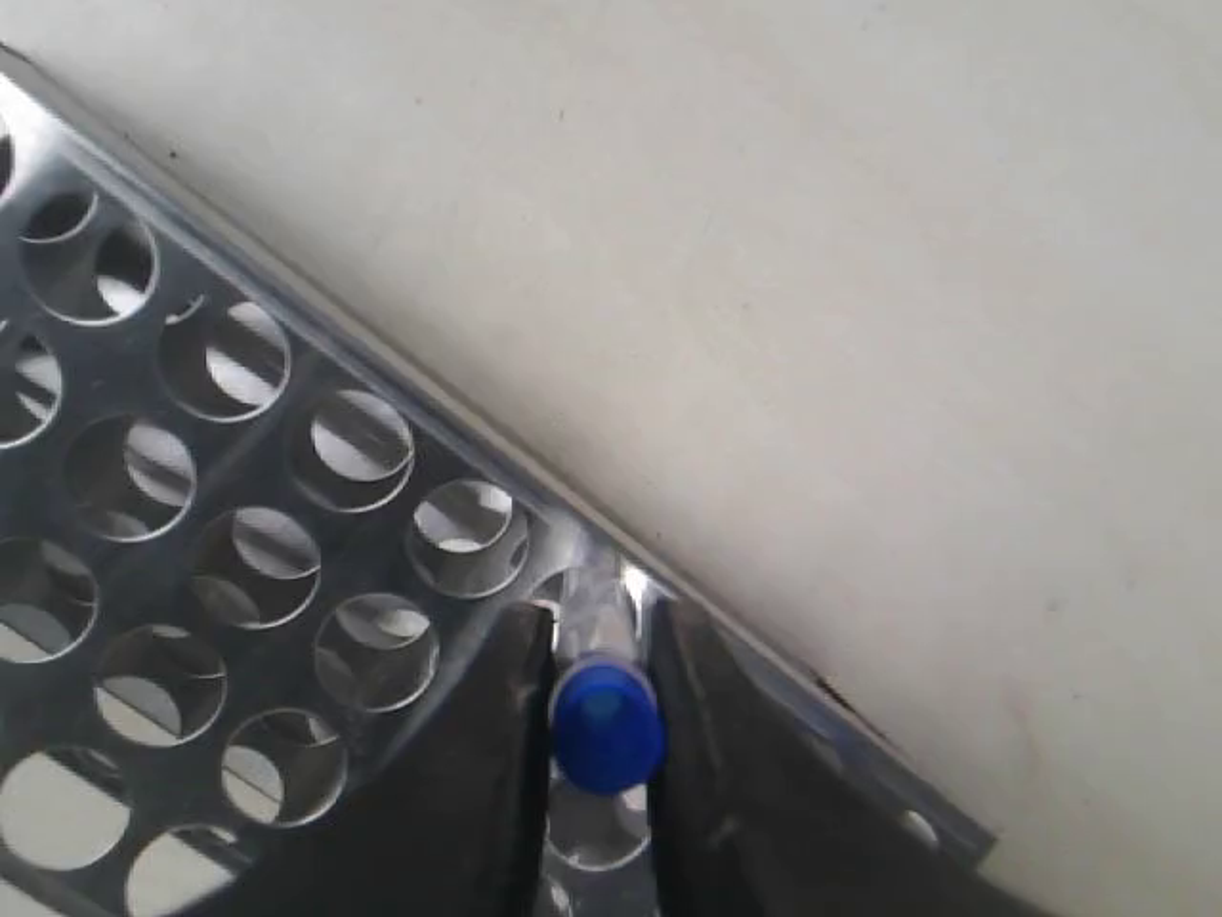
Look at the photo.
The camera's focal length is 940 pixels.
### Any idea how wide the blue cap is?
11 millimeters

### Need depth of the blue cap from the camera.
96 millimeters

